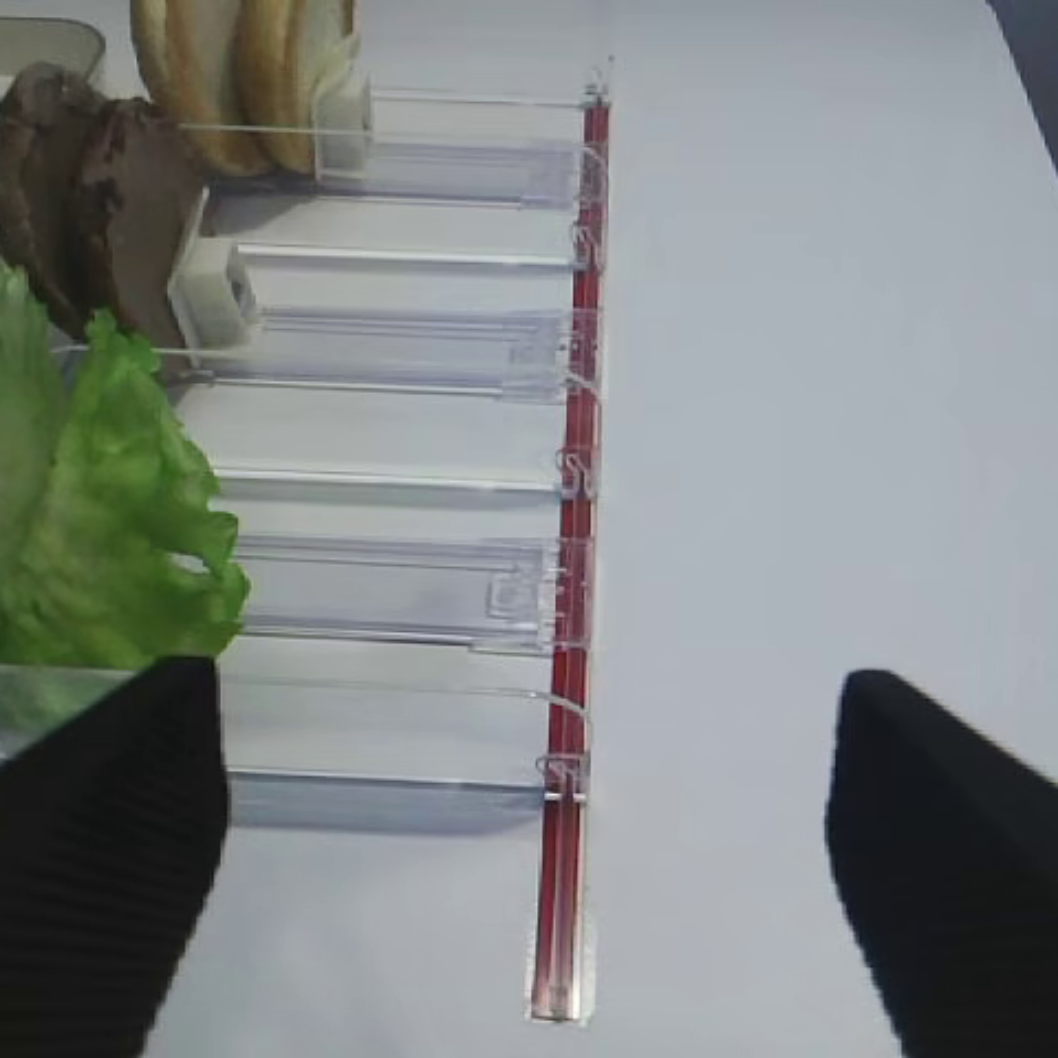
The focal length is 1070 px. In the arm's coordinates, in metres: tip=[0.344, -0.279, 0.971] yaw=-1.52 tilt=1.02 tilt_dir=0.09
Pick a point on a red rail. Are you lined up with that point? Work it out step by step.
Red rail: at (571, 664)
Where the gripper would land if it went straight down: (585, 1023)
Error right in the image ≈ -0.001 m
Error up in the image ≈ 0.093 m
Image right, in the arm's axes = (cos(yaw), sin(yaw)) = (cos(-1.52), sin(-1.52)) = (0.051, -0.999)
Image up, in the arm's axes = (-sin(yaw), cos(yaw)) = (0.999, 0.051)
Move = error right × image right + error up × image up = -0.001 × (0.051, -0.999) + 0.093 × (0.999, 0.051) = (0.093, 0.006) m
Goal = tip + move = (0.344, -0.279) + (0.093, 0.006) = (0.437, -0.273) m
Distance to move = √(0.093² + 0.006²) = 0.093 m
Lined up (within 0.02 m)? 0.093 ≥ 0.02, so no
